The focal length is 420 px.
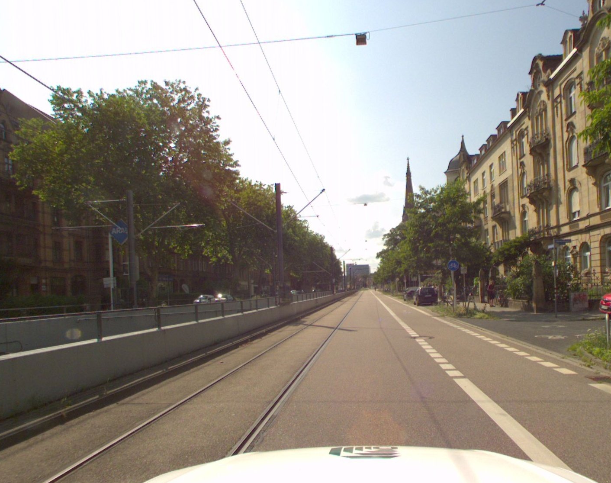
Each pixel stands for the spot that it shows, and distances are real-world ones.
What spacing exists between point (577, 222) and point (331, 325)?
19957mm

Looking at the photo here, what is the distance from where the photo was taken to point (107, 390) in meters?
6.47

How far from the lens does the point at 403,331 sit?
14.3 m

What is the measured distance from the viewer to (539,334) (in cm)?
1186

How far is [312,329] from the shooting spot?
638 inches

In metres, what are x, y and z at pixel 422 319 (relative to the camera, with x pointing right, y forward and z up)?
(5.85, 19.87, -3.78)

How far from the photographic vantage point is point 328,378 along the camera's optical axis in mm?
7093

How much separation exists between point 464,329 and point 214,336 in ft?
28.0

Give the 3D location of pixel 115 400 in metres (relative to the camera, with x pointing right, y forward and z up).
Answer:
(-2.74, 6.32, -2.32)

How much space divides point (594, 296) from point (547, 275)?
2.49 meters

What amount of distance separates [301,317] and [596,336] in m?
16.5

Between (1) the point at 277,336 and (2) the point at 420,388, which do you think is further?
(1) the point at 277,336

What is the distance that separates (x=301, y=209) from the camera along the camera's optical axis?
2231 centimetres

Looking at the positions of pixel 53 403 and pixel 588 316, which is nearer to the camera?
pixel 53 403

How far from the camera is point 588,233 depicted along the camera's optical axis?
25187 millimetres

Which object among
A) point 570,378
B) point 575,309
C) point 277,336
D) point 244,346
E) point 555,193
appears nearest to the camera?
point 570,378

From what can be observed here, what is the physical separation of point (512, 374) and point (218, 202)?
37651 mm

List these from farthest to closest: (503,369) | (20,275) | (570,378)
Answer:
(20,275)
(503,369)
(570,378)

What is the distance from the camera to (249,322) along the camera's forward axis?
1539cm

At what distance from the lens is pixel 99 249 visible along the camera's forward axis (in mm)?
56384

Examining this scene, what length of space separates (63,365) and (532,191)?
33.7 meters

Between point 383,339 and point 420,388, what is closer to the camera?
point 420,388

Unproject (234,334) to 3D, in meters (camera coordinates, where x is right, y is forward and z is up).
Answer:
(-2.20, 13.65, -2.98)
